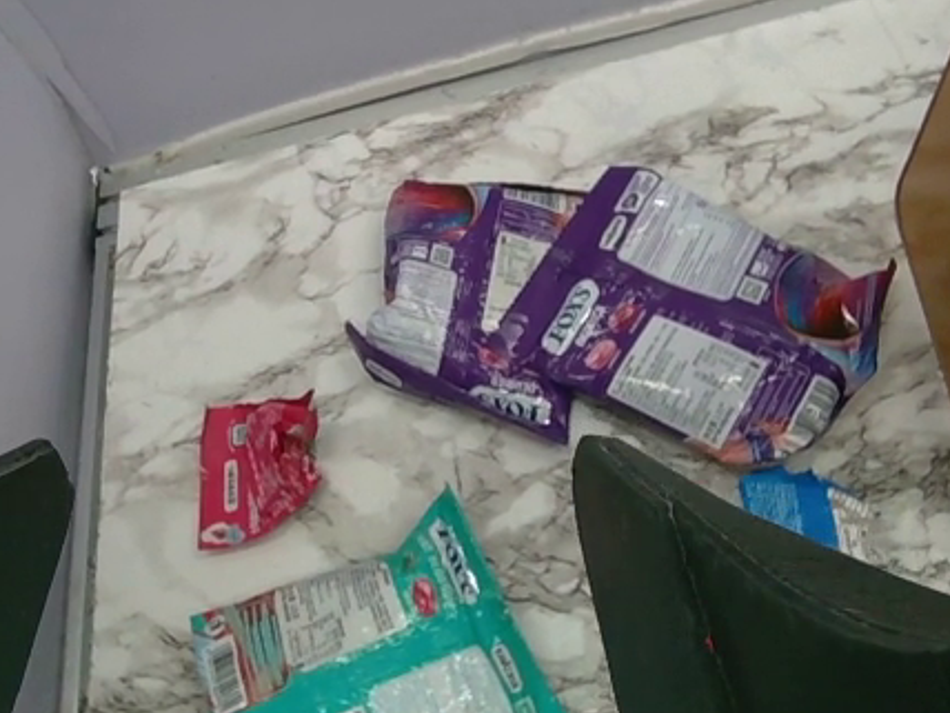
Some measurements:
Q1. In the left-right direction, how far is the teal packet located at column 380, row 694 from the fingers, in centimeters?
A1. Right: 1.6 cm.

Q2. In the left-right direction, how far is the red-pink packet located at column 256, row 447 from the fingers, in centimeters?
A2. Left: 4.9 cm.

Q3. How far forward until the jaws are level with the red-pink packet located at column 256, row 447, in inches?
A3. About 7.3 in.

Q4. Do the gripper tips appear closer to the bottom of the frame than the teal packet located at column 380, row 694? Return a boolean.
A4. False.

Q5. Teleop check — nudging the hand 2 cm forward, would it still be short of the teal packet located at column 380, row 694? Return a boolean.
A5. True

